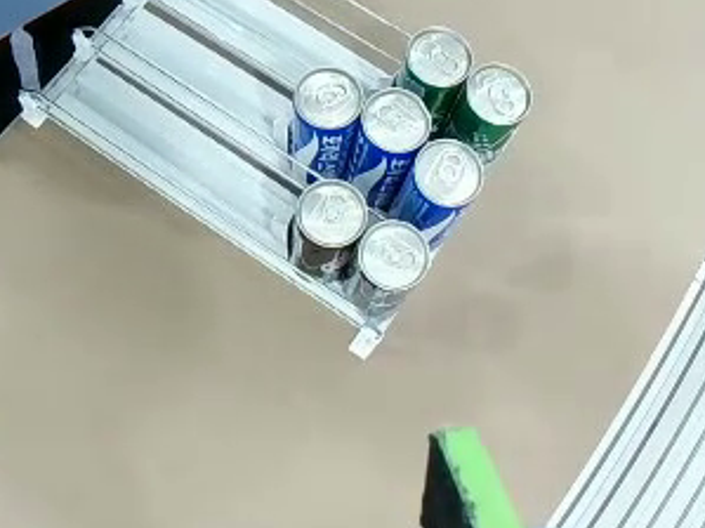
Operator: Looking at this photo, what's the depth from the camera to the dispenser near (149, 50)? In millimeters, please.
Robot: 752
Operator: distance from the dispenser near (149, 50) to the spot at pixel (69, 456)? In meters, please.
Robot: 0.374
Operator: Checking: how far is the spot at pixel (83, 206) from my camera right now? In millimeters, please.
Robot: 714
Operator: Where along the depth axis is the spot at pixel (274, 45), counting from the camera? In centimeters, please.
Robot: 76.7
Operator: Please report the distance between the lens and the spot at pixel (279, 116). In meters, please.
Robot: 0.749
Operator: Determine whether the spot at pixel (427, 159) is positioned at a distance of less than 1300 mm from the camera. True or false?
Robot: true
